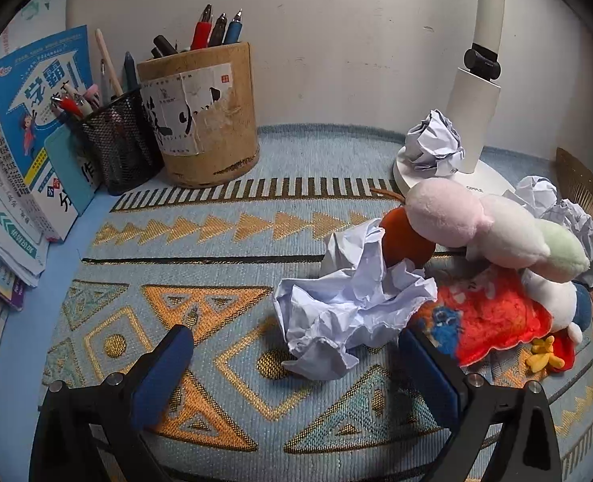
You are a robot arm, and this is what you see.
Query: Which one is more distant from the lens: the spot at [264, 140] or the patterned mat at [201, 293]?
Result: the spot at [264, 140]
Query: Point to any plush toys.
Result: [493, 237]
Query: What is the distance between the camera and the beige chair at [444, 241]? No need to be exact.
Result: I'd need a view that shows the beige chair, and this one doesn't.
